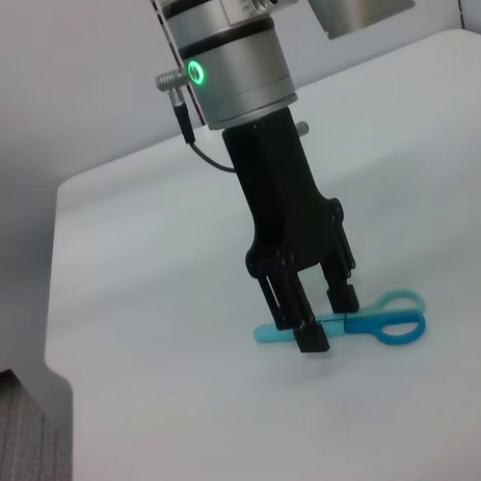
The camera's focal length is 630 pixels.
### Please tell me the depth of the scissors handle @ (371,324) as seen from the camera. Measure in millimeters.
Somewhere near 427 millimeters.

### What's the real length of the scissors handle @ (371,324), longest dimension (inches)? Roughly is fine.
About 2 inches.

